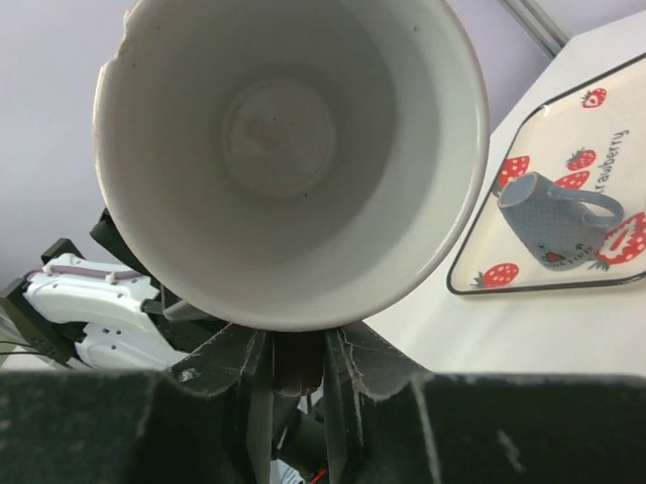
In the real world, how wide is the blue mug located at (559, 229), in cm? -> Around 9.9 centimetres.
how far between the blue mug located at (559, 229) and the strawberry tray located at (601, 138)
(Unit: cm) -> Around 19.2 centimetres.
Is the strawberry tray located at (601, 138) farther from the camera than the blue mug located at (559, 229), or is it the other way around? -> The strawberry tray.
